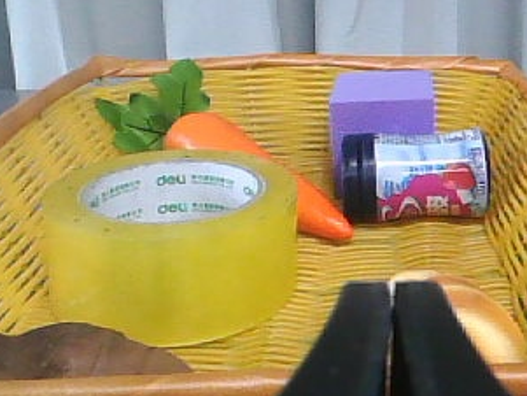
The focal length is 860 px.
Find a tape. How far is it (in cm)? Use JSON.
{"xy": [168, 246], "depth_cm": 34.0}
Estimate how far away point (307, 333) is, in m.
0.369
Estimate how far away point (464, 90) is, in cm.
58.0
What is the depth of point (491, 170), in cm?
45.6
